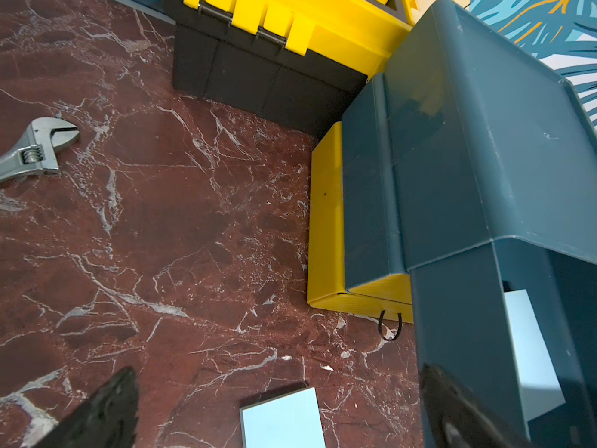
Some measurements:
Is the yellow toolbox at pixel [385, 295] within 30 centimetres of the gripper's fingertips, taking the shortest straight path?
Yes
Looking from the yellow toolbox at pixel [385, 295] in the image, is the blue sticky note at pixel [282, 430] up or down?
Down
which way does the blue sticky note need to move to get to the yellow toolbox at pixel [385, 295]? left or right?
Right
